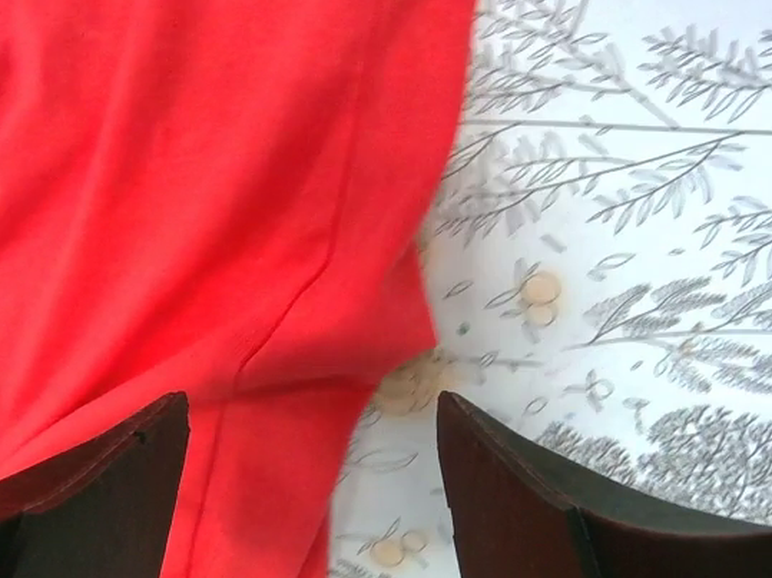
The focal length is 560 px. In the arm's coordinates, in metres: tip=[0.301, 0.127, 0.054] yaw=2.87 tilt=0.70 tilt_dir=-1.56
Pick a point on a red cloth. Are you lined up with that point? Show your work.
Red cloth: at (138, 190)
Going straight down, the gripper lands at: (335, 372)
Error right in the image ≈ -0.069 m
Error up in the image ≈ 0.058 m
Image right, in the arm's axes = (cos(yaw), sin(yaw)) = (cos(2.87), sin(2.87)) = (-0.963, 0.268)
Image up, in the arm's axes = (-sin(yaw), cos(yaw)) = (-0.268, -0.963)
Move = error right × image right + error up × image up = -0.069 × (-0.963, 0.268) + 0.058 × (-0.268, -0.963) = (0.051, -0.074) m
Target = tip + move = (0.301, 0.127) + (0.051, -0.074) = (0.352, 0.053) m
Length of the move = √(0.051² + (-0.074)²) = 0.090 m
Lined up (within 0.02 m)? 0.090 ≥ 0.02, so no
